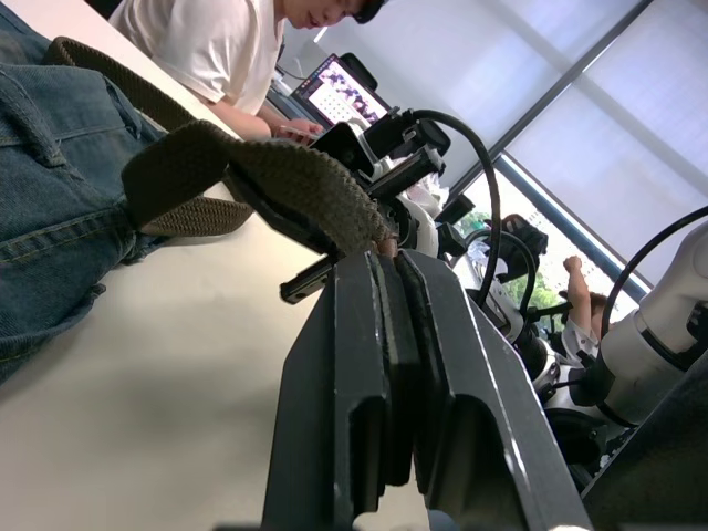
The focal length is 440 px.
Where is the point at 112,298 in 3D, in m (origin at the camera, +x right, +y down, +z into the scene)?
(-0.130, 0.018, 0.235)

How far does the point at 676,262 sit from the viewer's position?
30.7 cm

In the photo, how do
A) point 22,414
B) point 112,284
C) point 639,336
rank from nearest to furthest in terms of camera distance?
point 22,414
point 112,284
point 639,336

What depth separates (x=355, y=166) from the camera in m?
0.268

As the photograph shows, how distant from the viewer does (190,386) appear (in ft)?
0.754

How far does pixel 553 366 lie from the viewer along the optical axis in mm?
362

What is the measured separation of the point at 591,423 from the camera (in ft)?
1.100

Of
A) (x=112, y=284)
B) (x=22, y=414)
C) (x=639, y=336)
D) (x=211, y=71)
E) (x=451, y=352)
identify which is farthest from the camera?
(x=211, y=71)

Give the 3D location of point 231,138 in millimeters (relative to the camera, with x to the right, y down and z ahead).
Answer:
(-46, -48, 165)

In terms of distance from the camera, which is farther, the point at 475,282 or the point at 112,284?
the point at 475,282

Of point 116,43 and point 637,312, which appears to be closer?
point 637,312

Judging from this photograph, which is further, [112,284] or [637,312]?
[637,312]

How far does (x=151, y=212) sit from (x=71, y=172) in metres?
0.072

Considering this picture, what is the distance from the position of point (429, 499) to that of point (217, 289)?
0.270 m

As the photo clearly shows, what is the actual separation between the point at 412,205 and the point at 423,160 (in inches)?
1.01

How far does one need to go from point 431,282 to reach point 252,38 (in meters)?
0.969

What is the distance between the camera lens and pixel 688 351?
28.6cm

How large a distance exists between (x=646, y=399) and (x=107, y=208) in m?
0.377

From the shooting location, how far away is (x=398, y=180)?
0.234m

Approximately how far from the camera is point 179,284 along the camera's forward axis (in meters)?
0.286

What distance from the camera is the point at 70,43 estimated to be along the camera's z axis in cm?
35.6

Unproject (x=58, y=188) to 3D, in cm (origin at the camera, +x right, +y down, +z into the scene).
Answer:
(-15.2, -4.0, 22.2)

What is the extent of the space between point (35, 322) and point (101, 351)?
0.116ft
